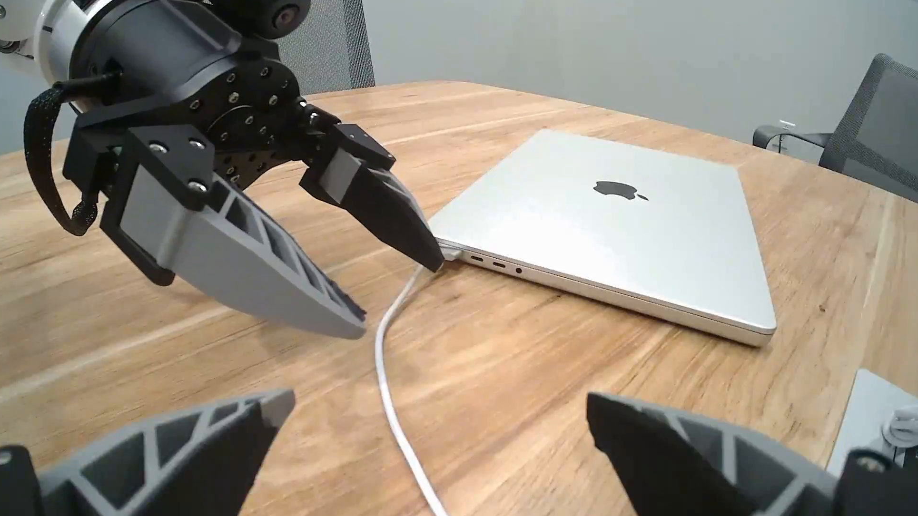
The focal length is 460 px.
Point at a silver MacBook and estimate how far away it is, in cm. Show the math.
Position in the image: (644, 230)
Edges: (478, 179), (762, 261)
Size in the image = √((762 - 478)² + (261 - 179)²) = 296 px
Actual size ≈ 21.8 cm
Depth = focal length × actual size / size in the image = 460 × 21.8 / 296 = 33.9 cm
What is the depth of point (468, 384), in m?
0.213
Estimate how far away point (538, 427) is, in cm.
19.3
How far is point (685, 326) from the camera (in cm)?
25.6
